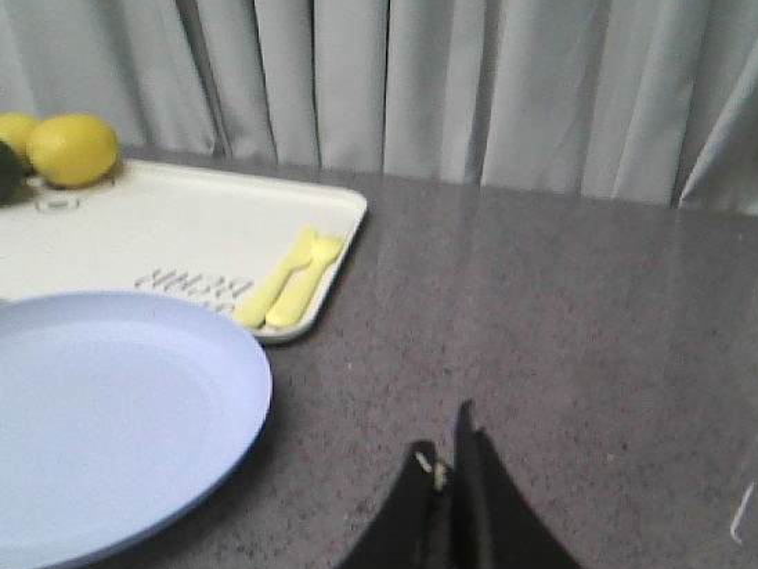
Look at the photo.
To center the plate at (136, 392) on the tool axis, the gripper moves 190 mm to the left and 128 mm down.
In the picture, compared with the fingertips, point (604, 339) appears higher.
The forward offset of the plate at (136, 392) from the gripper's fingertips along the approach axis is 276 mm.
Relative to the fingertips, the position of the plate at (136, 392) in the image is higher.
